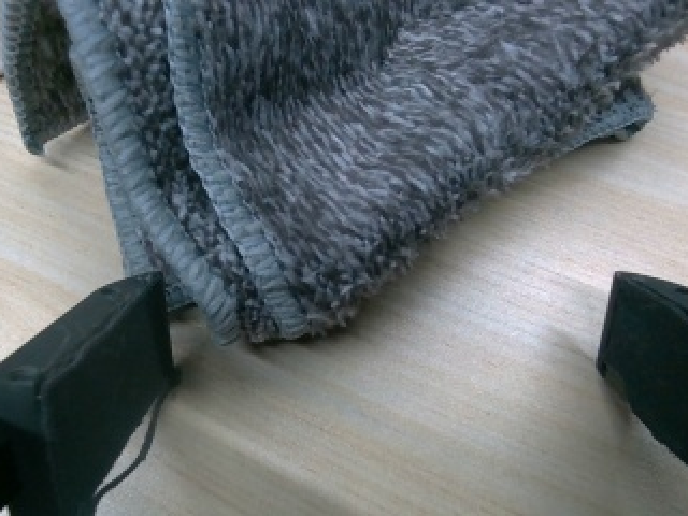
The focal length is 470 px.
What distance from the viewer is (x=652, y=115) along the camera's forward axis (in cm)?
12.1

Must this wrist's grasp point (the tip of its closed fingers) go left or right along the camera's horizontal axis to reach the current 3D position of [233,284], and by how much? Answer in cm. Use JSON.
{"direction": "left", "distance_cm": 2.8}

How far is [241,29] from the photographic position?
83 mm

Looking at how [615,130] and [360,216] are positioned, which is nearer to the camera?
[360,216]

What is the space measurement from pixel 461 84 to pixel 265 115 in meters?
0.044

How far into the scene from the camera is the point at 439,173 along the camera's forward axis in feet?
0.304

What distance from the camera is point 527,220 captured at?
116mm

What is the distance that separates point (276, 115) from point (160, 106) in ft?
0.081

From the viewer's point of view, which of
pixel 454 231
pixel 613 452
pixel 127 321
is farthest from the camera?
pixel 454 231

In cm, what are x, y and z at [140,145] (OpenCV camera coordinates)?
(-3.4, -1.9, 7.8)

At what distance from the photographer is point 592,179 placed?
0.121 metres

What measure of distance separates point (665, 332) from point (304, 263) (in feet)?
0.193

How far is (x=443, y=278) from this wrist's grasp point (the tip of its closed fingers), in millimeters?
16

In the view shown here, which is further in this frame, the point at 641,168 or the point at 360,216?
the point at 641,168

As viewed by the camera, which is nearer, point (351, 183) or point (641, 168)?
point (351, 183)

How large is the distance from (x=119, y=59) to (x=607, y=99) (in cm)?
10.2

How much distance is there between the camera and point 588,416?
0.094 meters

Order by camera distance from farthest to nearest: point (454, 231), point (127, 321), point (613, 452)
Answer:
point (454, 231)
point (613, 452)
point (127, 321)

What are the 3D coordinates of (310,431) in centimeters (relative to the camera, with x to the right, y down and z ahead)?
(-0.7, 3.5, 9.3)

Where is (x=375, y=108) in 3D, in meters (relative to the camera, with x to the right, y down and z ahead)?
(0.007, -0.033, 0.104)

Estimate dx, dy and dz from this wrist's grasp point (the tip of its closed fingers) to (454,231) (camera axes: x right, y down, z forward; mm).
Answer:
(19, -13, 2)

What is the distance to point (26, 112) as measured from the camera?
0.111 m

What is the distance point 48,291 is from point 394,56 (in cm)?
9.9

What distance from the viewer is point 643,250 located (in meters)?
0.111

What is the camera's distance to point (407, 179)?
9.2 cm

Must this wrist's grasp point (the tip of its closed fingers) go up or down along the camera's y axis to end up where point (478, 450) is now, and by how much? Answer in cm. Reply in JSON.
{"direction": "down", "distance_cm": 3.1}

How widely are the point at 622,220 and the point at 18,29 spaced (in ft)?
0.461
